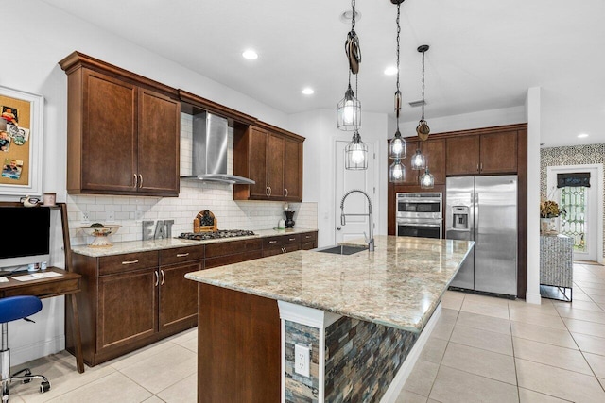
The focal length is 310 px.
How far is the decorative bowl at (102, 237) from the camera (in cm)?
270.1
